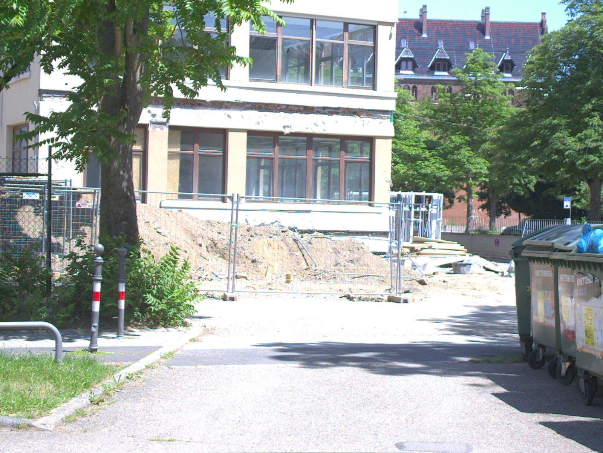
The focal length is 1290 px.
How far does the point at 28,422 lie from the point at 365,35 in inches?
1690

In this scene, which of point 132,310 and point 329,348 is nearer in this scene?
point 132,310

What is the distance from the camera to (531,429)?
9757mm

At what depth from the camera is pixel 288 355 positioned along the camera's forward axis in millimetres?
14938

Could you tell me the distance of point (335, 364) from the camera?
13.9m

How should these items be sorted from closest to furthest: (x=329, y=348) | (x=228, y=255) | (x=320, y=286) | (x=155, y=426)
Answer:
1. (x=155, y=426)
2. (x=329, y=348)
3. (x=320, y=286)
4. (x=228, y=255)

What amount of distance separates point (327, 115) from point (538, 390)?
34.8m

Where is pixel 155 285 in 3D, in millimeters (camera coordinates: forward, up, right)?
(16305, -742, -1836)

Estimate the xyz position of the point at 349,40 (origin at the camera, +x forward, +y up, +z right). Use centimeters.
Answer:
(5179, 742, 191)

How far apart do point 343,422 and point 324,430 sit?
0.31 metres

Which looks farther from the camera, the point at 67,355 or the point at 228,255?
the point at 228,255

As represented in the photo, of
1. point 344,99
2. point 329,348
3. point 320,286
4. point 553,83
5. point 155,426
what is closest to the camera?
point 155,426

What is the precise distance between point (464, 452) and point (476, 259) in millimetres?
39809

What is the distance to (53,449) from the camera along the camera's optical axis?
27.3 feet

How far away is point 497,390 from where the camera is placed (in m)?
12.0

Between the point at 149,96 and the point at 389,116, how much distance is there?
31.0 metres

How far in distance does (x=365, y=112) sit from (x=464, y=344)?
3054 centimetres

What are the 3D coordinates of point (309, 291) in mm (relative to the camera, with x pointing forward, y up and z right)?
(28043, -1390, 183)

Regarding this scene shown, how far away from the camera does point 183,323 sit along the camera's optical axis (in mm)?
16497

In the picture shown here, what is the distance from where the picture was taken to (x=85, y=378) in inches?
425

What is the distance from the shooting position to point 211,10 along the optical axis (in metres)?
13.7

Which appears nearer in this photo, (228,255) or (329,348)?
(329,348)

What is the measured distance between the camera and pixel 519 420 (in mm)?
10190
